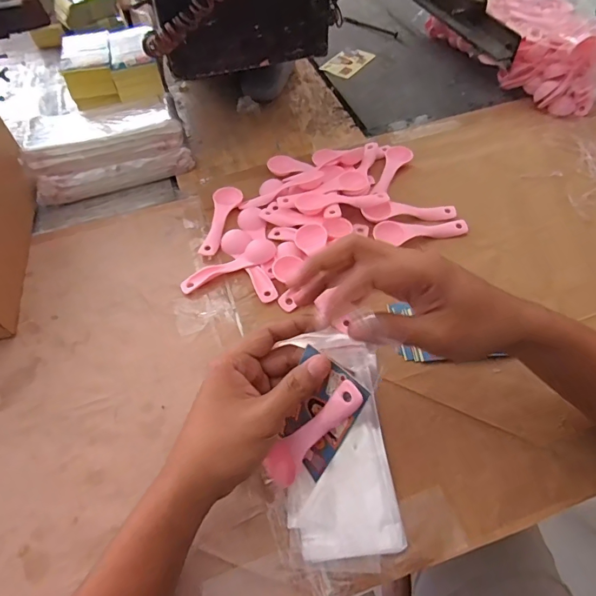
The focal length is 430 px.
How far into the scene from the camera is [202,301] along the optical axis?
0.46m

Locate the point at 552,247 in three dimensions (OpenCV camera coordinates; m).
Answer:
(0.298, -0.059, 0.499)

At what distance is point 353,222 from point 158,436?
31.6 cm

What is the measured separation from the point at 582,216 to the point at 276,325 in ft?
1.40

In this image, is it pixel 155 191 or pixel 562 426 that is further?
pixel 155 191

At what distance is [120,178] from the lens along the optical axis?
55.6cm

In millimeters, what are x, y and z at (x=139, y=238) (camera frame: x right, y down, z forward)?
(-190, -71, 510)

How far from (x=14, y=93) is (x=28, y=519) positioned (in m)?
0.71

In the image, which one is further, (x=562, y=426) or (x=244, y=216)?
(x=244, y=216)

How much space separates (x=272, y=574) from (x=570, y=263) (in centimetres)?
44.7

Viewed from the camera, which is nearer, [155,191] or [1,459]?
[1,459]

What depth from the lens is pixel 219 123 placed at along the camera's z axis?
0.65m

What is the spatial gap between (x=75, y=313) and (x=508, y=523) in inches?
17.72

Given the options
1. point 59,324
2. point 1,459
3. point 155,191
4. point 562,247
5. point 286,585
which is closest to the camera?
point 286,585

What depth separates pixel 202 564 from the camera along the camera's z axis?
1.067 feet

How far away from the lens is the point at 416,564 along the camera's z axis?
330mm

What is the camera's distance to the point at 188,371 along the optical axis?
41.3 centimetres

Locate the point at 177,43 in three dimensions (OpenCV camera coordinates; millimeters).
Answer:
(-134, -284, 476)

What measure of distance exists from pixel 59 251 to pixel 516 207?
0.56m

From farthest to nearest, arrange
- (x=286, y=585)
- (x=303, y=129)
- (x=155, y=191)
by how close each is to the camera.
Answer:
(x=303, y=129), (x=155, y=191), (x=286, y=585)

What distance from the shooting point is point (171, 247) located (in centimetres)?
50.2

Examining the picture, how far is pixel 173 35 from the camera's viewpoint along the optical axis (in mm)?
466

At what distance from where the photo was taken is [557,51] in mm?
596
